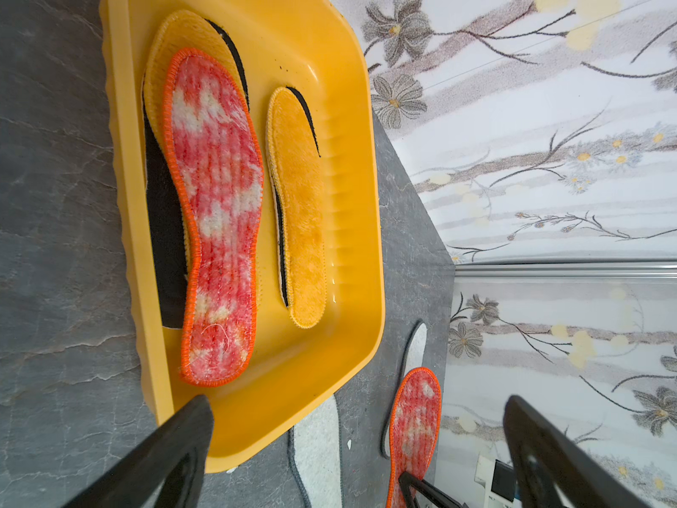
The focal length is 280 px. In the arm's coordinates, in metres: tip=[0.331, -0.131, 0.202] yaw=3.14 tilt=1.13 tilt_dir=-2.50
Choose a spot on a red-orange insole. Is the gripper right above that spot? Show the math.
Red-orange insole: pixel (211, 142)
Going straight down, the gripper lands at: (121, 349)
Error right in the image ≈ 0.031 m
Error up in the image ≈ 0.138 m
Image right, in the arm's axes = (cos(yaw), sin(yaw)) = (cos(3.14), sin(3.14)) = (-1.000, 0.002)
Image up, in the arm's axes = (-sin(yaw), cos(yaw)) = (-0.002, -1.000)
Move = error right × image right + error up × image up = 0.031 × (-1.000, 0.002) + 0.138 × (-0.002, -1.000) = (-0.031, -0.138) m
New position = tip + move = (0.331, -0.131) + (-0.031, -0.138) = (0.300, -0.269) m
Length of the move = √((-0.031)² + (-0.138)²) = 0.141 m
Lined up (within 0.02 m)? 0.141 ≥ 0.02, so no
